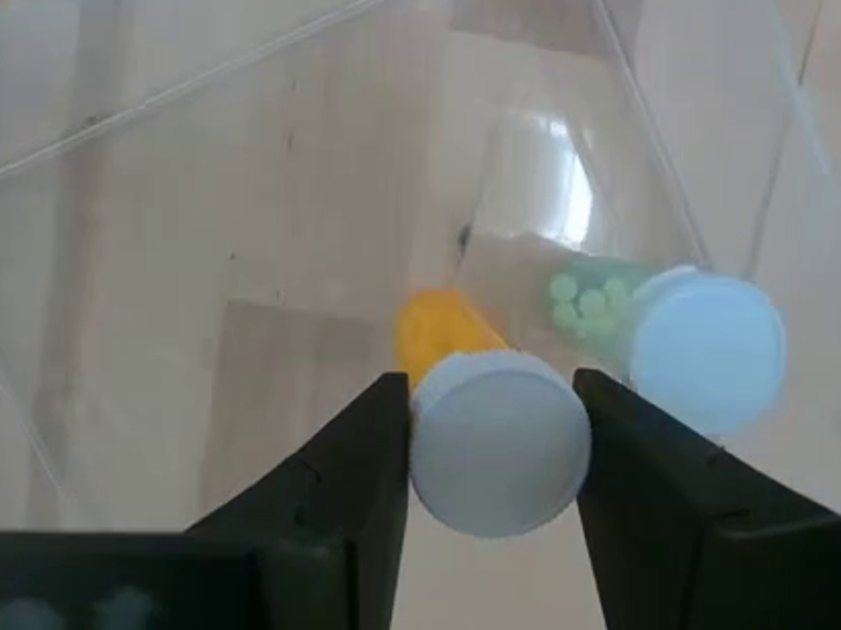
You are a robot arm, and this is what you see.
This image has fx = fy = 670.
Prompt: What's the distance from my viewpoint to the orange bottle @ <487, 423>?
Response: The depth is 9.3 cm.

